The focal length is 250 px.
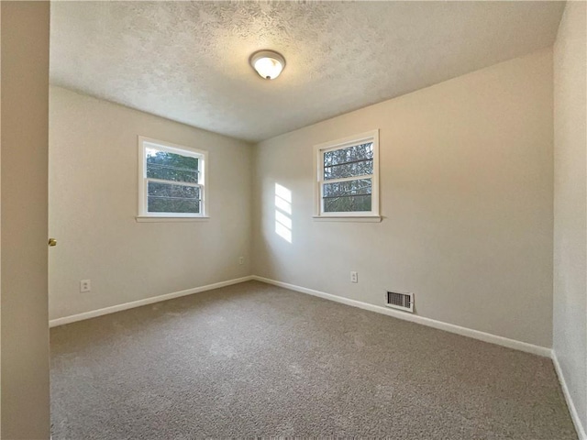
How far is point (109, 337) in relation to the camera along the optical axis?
2213mm

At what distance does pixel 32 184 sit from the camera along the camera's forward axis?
2.30 ft

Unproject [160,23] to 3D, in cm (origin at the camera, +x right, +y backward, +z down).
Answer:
(-90, -167, -133)

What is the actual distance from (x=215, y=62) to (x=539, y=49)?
2.58 metres

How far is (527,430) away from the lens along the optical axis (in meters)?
1.26

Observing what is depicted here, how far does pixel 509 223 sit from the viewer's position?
2.08m

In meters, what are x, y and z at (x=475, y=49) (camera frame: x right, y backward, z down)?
(1.42, -1.93, -1.33)

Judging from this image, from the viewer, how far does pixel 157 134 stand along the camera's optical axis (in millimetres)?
3211

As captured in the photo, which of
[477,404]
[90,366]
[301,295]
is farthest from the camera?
[301,295]

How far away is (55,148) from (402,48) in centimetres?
332

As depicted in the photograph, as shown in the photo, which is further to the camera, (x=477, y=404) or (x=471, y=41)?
(x=471, y=41)

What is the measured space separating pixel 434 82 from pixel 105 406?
11.7ft

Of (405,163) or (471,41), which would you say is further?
(405,163)

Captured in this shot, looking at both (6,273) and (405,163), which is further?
(405,163)

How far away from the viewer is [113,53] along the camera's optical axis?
1967mm

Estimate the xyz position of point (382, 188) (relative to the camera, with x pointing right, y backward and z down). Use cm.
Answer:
(101, -284, -36)

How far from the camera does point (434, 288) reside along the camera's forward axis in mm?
2465

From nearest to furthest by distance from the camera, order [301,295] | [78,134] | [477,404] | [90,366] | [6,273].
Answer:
1. [6,273]
2. [477,404]
3. [90,366]
4. [78,134]
5. [301,295]

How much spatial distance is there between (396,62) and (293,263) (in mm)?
2734

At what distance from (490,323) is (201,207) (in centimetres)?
365

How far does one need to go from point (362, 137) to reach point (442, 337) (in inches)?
88.5

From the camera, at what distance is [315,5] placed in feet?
5.10

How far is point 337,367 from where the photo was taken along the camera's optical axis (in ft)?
5.87
